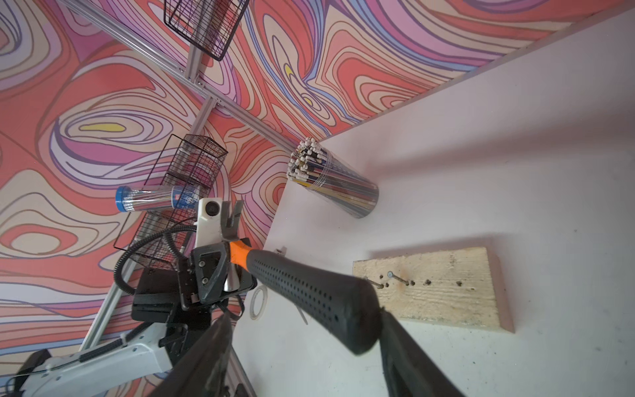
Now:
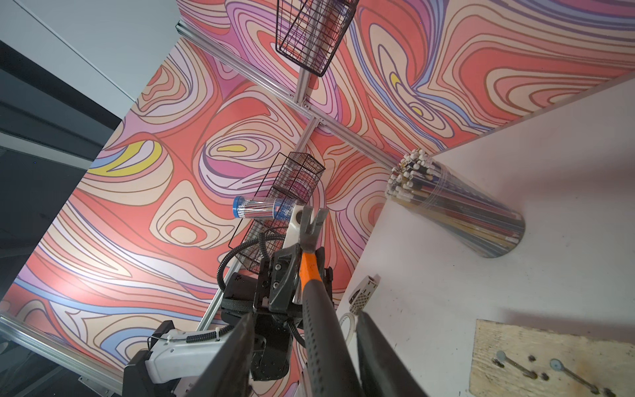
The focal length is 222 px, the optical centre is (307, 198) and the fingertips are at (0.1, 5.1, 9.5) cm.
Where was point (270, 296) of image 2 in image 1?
[200, 292]
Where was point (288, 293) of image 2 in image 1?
[220, 283]
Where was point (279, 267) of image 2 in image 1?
[204, 263]
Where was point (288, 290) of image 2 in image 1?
[220, 282]
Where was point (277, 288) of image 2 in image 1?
[209, 284]
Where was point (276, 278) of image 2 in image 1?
[205, 274]
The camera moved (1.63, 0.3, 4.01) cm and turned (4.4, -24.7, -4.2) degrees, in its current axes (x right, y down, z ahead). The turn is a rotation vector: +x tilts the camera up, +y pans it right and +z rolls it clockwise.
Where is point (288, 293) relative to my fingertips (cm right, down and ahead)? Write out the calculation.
Match in image 1: (220, 283)
Lens distortion: small, but non-square pixels can throw off triangulation
Depth ~ 25.1 cm
Right of the camera ~ -2.1 cm
Down from the camera ~ 10.0 cm
From the fingertips = (right, down, depth) - fingertips = (-2.1, 10.0, 25.1) - (0.1, 5.1, 9.5) = (-2.2, 4.9, 15.6) cm
Between the fingers? no
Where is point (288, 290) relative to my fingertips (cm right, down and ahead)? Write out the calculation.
Match in image 1: (220, 282)
Lens distortion: small, but non-square pixels can throw off triangulation
Depth ~ 25.0 cm
Right of the camera ~ -2.1 cm
Down from the camera ~ 9.7 cm
From the fingertips = (right, down, depth) - fingertips = (-2.1, 9.7, 25.0) - (0.1, 5.1, 9.5) = (-2.2, 4.6, 15.5) cm
Between the fingers? no
